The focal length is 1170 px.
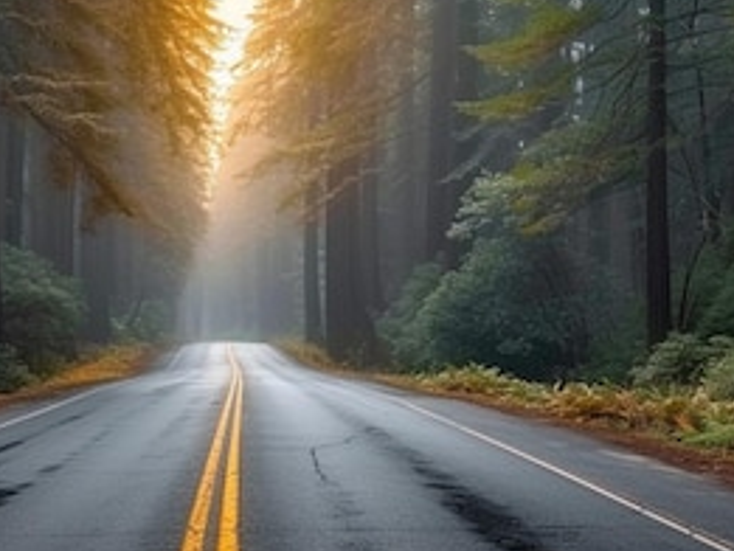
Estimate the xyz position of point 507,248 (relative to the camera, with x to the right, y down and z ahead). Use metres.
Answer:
(3.64, -0.70, 31.35)

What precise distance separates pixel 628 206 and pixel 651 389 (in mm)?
27008

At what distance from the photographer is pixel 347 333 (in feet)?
131

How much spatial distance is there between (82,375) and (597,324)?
14.0 metres

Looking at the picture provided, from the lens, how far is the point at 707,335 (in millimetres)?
22704

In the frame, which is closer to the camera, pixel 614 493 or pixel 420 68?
pixel 614 493

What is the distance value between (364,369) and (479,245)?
7.78 meters

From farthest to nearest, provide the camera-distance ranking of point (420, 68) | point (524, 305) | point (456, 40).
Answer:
1. point (420, 68)
2. point (456, 40)
3. point (524, 305)

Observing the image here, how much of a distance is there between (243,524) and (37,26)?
17.9 metres

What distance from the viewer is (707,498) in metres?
10.7

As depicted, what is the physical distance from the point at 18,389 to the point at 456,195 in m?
19.3

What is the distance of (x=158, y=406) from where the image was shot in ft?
66.1

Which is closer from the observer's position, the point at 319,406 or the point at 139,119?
the point at 319,406

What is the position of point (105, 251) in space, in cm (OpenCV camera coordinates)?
(-1258, -116, 5522)

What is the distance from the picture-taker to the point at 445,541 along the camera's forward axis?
8035 millimetres

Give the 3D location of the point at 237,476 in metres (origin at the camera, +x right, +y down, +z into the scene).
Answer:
(-1.24, 1.92, 11.06)

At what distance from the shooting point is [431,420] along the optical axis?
17924mm

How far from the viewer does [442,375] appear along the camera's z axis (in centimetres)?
2815

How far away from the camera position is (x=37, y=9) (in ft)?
80.3

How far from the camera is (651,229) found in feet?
77.7

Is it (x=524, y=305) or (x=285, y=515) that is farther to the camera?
(x=524, y=305)

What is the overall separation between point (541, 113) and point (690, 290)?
14567 mm

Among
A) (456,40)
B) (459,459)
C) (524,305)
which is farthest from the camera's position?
(456,40)
